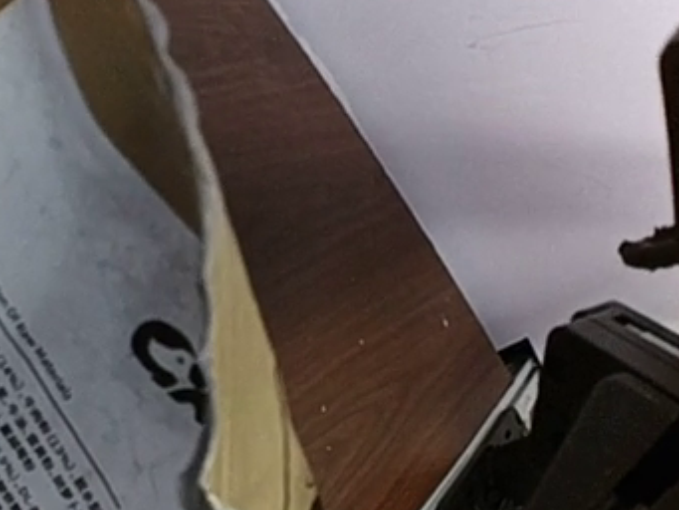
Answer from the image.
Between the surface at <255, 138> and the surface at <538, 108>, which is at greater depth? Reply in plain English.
In terms of distance to the camera, between the surface at <255, 138> and the surface at <538, 108> the larger belongs to the surface at <538, 108>.

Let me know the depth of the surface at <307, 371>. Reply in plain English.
The image puts the surface at <307, 371> at a depth of 20.1 in.

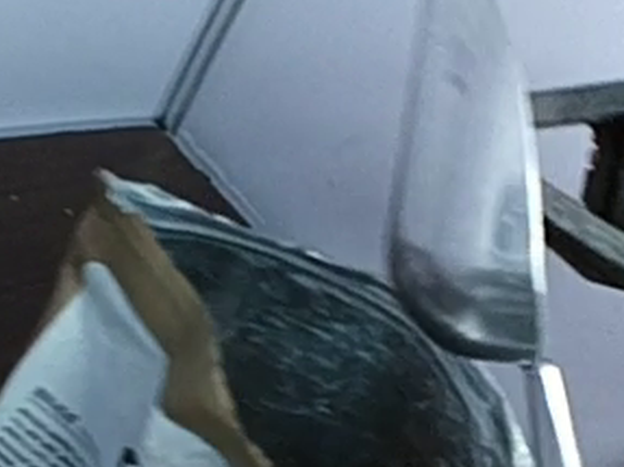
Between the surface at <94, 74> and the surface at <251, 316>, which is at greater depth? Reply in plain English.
In terms of distance to the camera, between the surface at <94, 74> and the surface at <251, 316> the larger belongs to the surface at <94, 74>.

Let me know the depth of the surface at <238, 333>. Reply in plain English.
The image puts the surface at <238, 333> at a depth of 10.9 in.

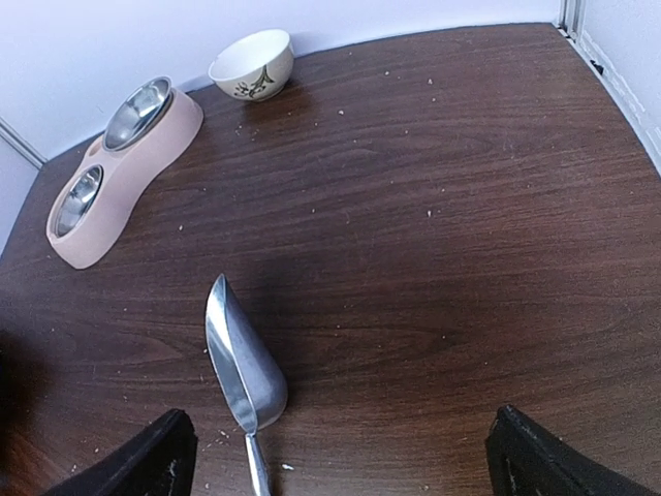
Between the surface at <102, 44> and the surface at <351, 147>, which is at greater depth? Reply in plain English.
In terms of distance to the camera, between the surface at <102, 44> and the surface at <351, 147> the larger belongs to the surface at <102, 44>.

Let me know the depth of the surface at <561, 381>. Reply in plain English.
The image puts the surface at <561, 381> at a depth of 7.8 in.

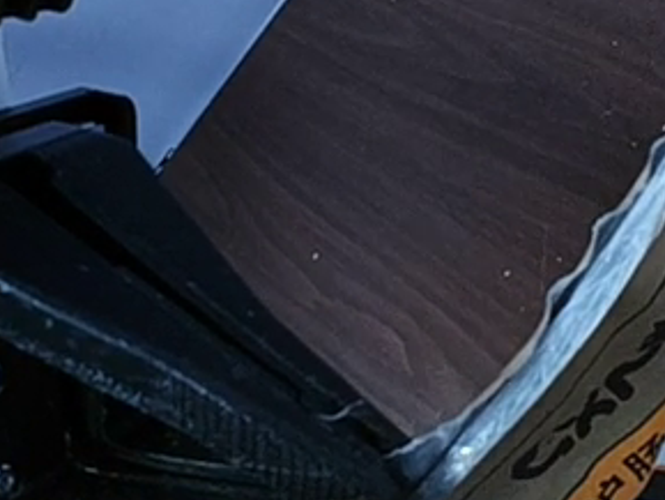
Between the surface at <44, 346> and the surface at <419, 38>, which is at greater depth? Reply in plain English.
In terms of distance to the camera, between the surface at <44, 346> and the surface at <419, 38> the larger belongs to the surface at <419, 38>.

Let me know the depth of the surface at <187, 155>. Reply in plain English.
The image puts the surface at <187, 155> at a depth of 25.9 in.

